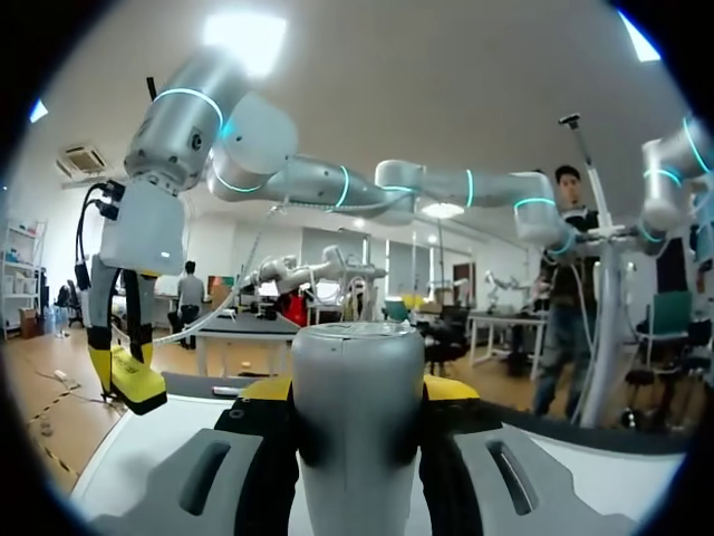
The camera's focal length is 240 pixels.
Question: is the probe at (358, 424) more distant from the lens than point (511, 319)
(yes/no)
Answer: No

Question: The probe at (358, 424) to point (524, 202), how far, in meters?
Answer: 0.627 meters

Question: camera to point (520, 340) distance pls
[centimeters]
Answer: 298.9 centimeters

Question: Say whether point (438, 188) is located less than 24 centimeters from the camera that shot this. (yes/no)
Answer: No

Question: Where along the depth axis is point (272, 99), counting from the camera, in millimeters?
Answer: 1593 millimeters

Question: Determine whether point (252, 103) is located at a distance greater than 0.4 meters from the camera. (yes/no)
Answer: No

